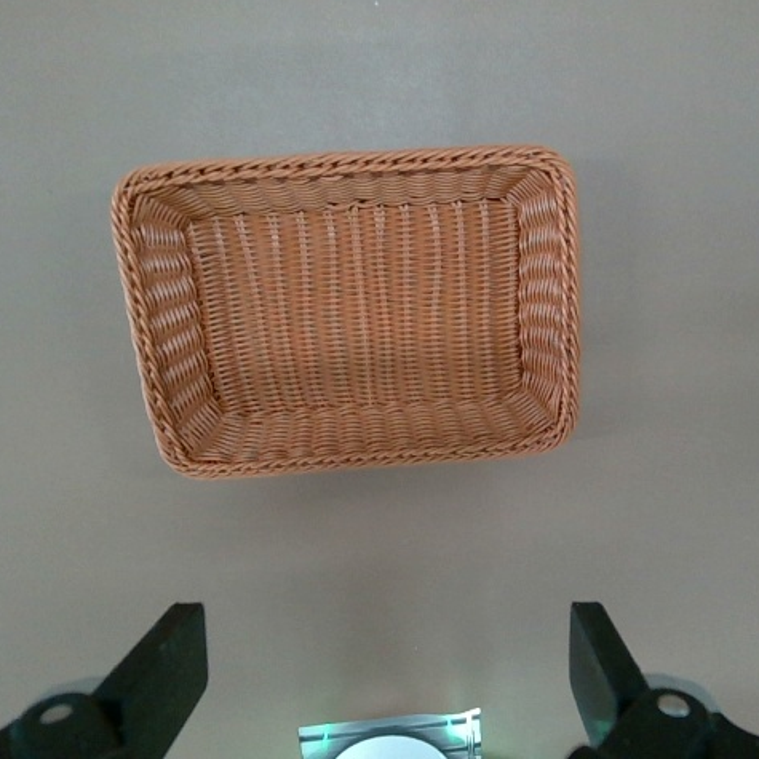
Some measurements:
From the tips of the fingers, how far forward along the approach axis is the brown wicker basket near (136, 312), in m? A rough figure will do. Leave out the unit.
0.30
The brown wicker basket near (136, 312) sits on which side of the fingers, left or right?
left
